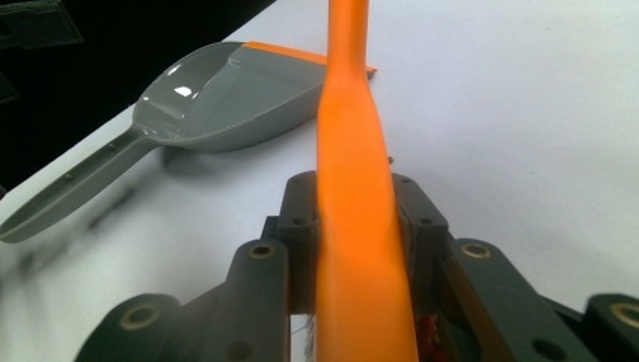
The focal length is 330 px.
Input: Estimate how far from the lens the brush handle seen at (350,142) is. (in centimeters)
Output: Measured from the camera, the brush handle seen at (350,142) is 8 centimeters away.
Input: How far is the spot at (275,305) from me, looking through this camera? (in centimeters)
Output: The camera sees the spot at (275,305) at a depth of 5 centimeters.
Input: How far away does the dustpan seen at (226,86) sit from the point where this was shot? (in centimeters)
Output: Relative to the camera, the dustpan seen at (226,86) sits at a depth of 30 centimeters.
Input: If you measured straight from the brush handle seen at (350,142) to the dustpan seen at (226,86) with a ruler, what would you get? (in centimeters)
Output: Straight-line distance, the brush handle seen at (350,142) to the dustpan seen at (226,86): 25 centimeters.
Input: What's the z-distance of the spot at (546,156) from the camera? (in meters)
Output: Along the camera's viewing axis, the spot at (546,156) is 0.15 meters out.
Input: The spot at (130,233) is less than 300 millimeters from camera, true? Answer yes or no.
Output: Yes.
